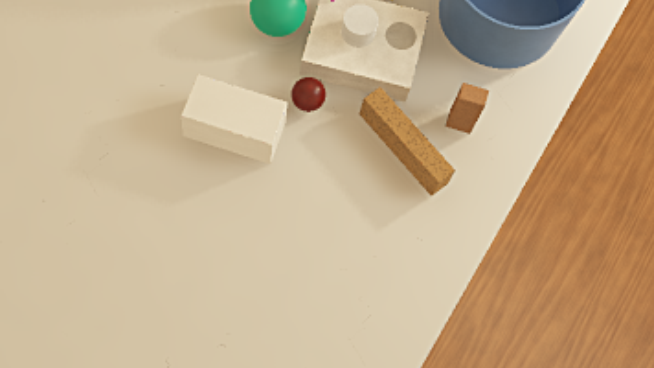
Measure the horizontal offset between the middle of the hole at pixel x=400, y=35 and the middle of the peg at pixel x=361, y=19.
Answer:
5 cm
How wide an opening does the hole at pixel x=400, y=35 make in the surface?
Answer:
4 cm
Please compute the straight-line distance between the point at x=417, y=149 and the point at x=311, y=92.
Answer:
13 cm
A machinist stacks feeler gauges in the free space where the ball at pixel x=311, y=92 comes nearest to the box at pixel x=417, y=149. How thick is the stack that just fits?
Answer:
4 cm
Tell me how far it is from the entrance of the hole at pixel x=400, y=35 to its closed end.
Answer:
2 cm
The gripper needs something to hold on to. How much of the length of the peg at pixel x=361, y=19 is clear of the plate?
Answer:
3 cm
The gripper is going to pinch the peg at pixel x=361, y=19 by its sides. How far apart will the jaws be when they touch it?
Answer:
4 cm
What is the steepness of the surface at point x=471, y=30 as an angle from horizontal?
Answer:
87°
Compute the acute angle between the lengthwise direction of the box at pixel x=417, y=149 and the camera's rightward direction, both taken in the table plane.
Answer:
51°
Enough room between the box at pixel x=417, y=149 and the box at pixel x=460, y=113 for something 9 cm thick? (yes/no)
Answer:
no
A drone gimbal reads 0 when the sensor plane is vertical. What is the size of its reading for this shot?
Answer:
69°
